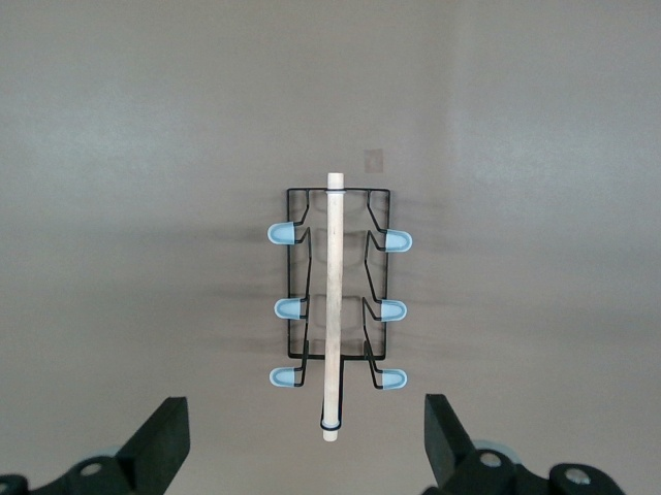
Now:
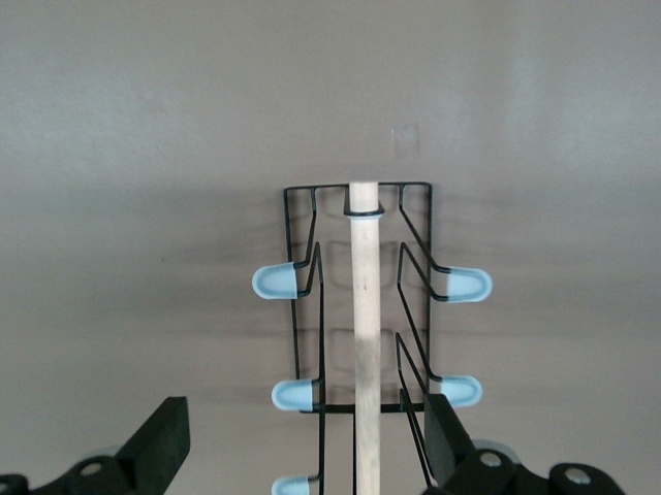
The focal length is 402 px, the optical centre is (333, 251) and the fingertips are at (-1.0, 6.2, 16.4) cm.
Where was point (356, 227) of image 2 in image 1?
[330, 197]
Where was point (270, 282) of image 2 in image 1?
[278, 233]
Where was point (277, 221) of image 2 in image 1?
[280, 212]
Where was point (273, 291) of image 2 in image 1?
[279, 239]
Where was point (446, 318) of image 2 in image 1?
[399, 289]
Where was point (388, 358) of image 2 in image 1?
[356, 318]
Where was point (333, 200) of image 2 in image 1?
[321, 199]
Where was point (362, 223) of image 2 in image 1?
[333, 196]
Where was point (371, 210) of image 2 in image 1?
[339, 188]
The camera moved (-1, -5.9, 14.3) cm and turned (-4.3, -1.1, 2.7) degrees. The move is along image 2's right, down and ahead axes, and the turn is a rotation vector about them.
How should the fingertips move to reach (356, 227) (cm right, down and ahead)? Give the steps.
Match in image 1: (330, 197)
Lens distortion: small
Without the rotation = (330, 197) rotated by (4.3, 1.1, -2.7) degrees = (334, 166)
Shift in y = 166 - 227 = -61 px
Pixels from centre = 166 - 251 = -85 px
Depth = (focal length × move down - pixels from centre × move ahead) / shift = (402 × (-5.9) - (-85) × 14.3) / (-61) = (-2371.8 - (-1215.5)) / (-61) = -1156.3 / (-61) = 19.0 cm
Right of the camera = (x - centre x) × depth / focal length = (356 - 333) × 19.0 / 402 = 1.1 cm
Down from the camera = (y - centre y) × depth / focal length = (227 - 251) × 19.0 / 402 = -1.1 cm
From the fingertips = (right, down, depth) - fingertips = (1.1, -1.1, 19.0) - (-1.0, 6.2, 16.4) = (2.1, -7.3, 2.6) cm
Between the fingers? no
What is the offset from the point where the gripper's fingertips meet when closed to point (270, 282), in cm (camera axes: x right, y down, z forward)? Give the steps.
Match in image 1: (278, 233)
Lens distortion: small
Without the rotation = (278, 233) rotated by (4.3, 1.1, -2.7) degrees = (284, 205)
Shift in y = 205 - 282 = -77 px
Pixels from centre = 205 - 251 = -46 px
Depth = (focal length × move down - pixels from centre × move ahead) / shift = (402 × (-5.9) - (-46) × 14.3) / (-77) = (-2371.8 - (-657.8)) / (-77) = -1714 / (-77) = 22.3 cm
Right of the camera = (x - centre x) × depth / focal length = (270 - 333) × 22.3 / 402 = -3.5 cm
Down from the camera = (y - centre y) × depth / focal length = (282 - 251) × 22.3 / 402 = 1.7 cm
From the fingertips = (right, down, depth) - fingertips = (-3.5, 1.7, 22.3) - (-1.0, 6.2, 16.4) = (-2.5, -4.5, 5.9) cm
Between the fingers? no
